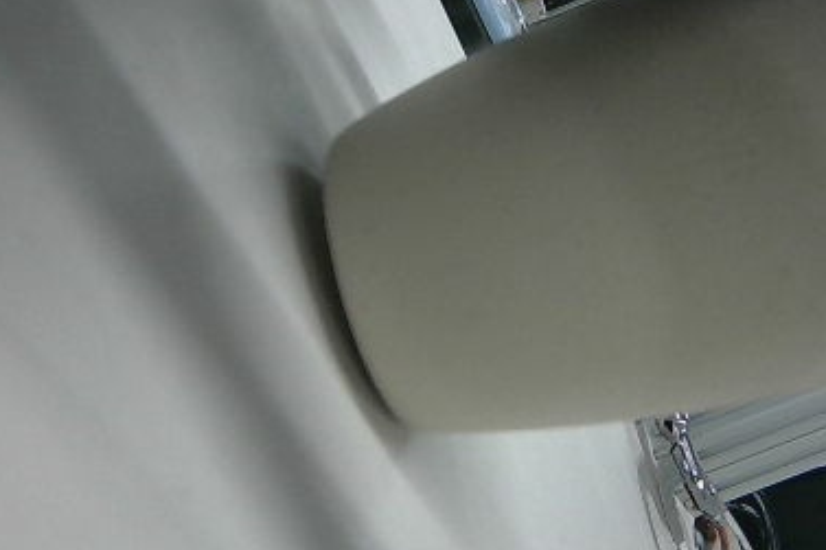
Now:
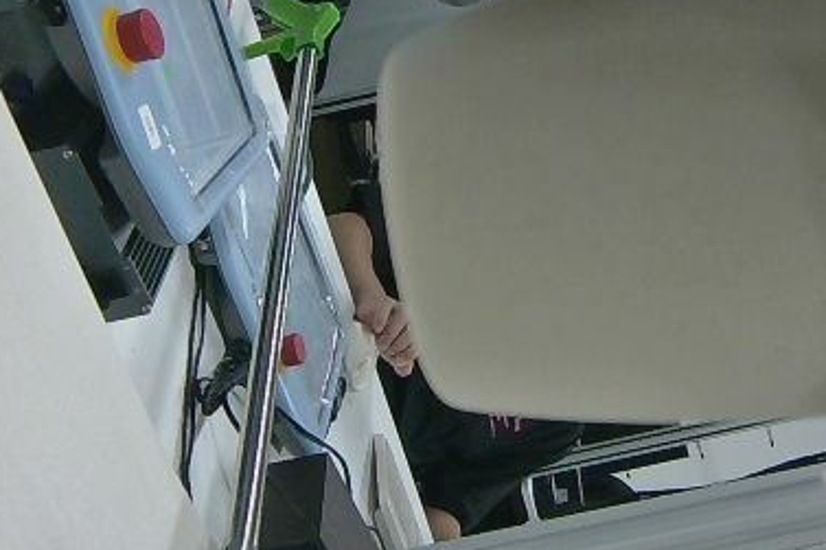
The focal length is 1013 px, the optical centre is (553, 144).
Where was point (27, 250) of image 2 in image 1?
hidden
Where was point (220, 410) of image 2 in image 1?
hidden
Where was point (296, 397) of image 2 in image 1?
hidden
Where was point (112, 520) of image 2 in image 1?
hidden
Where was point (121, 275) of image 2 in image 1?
hidden
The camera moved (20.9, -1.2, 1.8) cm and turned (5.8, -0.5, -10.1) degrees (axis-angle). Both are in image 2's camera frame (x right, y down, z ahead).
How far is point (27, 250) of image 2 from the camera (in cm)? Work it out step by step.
In image 1: hidden, so can't triangulate
Estimated depth ≈ 45.5 cm
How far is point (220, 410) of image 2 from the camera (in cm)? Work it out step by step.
In image 1: hidden, so can't triangulate
Estimated depth ≈ 82.9 cm
